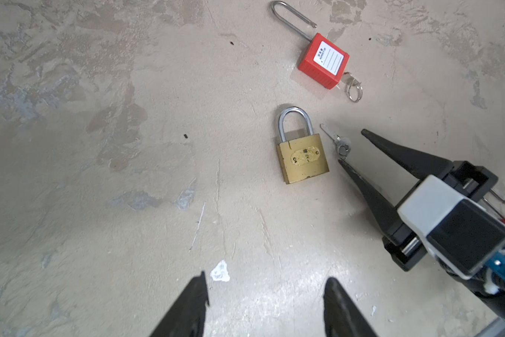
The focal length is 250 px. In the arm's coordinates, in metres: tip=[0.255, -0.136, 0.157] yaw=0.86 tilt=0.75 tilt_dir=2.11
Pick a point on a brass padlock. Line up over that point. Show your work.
Brass padlock: at (303, 160)
Where the gripper would land: (218, 247)
Offset right in the image ≈ 0.079 m
Offset up in the image ≈ 0.076 m
Image right, in the arm's axes = (cos(yaw), sin(yaw)) = (cos(0.86), sin(0.86)) = (0.652, 0.758)
Image up, in the arm's axes = (-sin(yaw), cos(yaw)) = (-0.758, 0.652)
Move = offset right × image right + offset up × image up = 0.079 × (0.652, 0.758) + 0.076 × (-0.758, 0.652) = (-0.006, 0.109) m
Goal = tip + move = (0.255, -0.136) + (-0.006, 0.109) = (0.249, -0.027) m
Distance to move = √((-0.006)² + 0.109²) = 0.109 m
Lined up before moving (within 0.02 m)? 0.109 ≥ 0.02, so no
